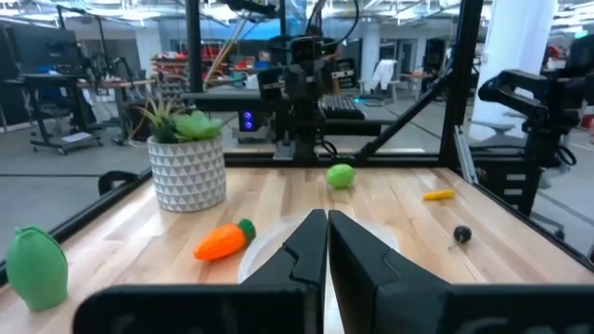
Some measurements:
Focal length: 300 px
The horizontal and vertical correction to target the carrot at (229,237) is one hundred nine millimetres to the left and one hundred seventy-seven millimetres down.
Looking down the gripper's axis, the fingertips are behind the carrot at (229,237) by two hundred sixty-five millimetres.
